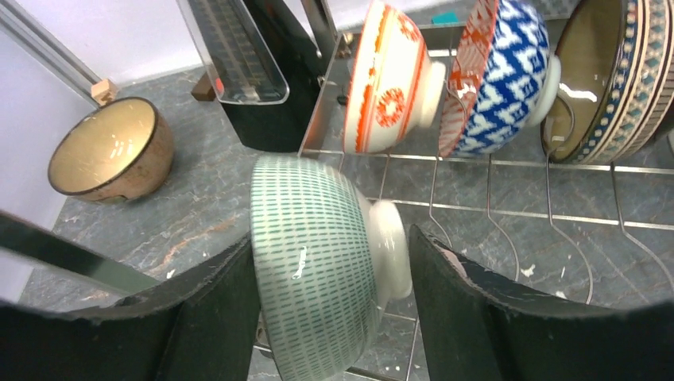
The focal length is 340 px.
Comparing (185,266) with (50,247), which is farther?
(185,266)

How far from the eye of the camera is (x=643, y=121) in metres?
0.176

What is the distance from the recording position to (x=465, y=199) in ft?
0.957

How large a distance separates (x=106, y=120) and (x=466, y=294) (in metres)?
0.450

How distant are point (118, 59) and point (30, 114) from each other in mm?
143

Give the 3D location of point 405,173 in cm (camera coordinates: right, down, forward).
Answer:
(5.9, -1.7, 32.0)

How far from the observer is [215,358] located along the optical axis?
86 mm

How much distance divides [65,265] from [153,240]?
0.897 ft

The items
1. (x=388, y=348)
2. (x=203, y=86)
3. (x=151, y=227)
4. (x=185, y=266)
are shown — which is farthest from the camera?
(x=203, y=86)

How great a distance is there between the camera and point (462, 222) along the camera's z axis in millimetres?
282

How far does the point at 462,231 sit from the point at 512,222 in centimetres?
3.8

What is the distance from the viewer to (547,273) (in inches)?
9.71

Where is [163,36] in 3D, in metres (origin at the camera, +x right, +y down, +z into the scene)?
(-0.263, -0.229, 0.502)

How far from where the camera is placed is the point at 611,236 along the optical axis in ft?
0.810

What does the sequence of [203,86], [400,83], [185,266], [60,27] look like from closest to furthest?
[400,83] < [185,266] < [203,86] < [60,27]

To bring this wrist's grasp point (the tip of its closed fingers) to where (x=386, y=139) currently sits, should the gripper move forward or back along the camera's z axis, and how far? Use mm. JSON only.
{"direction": "forward", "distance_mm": 94}

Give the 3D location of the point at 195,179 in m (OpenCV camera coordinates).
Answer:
(-0.166, -0.014, 0.388)

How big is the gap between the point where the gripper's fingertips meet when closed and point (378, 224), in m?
0.022

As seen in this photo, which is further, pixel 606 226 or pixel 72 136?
pixel 72 136

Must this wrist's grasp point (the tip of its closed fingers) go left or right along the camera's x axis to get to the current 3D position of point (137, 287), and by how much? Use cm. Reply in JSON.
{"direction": "left", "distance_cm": 8.0}

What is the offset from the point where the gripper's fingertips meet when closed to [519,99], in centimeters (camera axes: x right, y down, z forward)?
(10.3, -7.1, 4.5)

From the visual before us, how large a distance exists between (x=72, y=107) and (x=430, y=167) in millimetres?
557

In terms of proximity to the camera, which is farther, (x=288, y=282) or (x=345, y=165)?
(x=345, y=165)

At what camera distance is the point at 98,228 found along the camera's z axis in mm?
391

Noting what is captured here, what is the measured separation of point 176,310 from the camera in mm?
67

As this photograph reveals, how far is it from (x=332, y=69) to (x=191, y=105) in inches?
9.67

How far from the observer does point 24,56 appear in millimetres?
477
